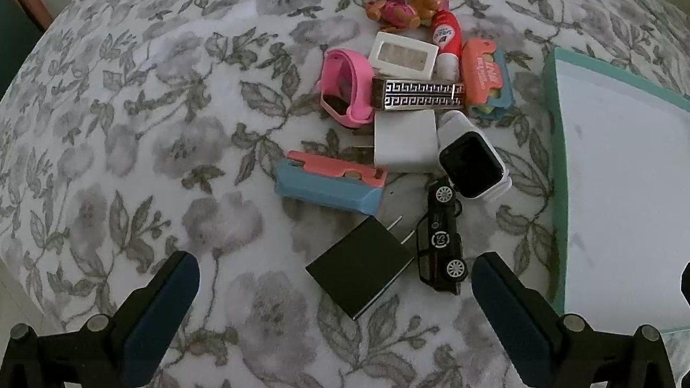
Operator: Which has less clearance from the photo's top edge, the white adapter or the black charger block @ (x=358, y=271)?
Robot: the white adapter
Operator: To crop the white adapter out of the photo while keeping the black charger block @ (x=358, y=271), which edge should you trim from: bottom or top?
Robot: top
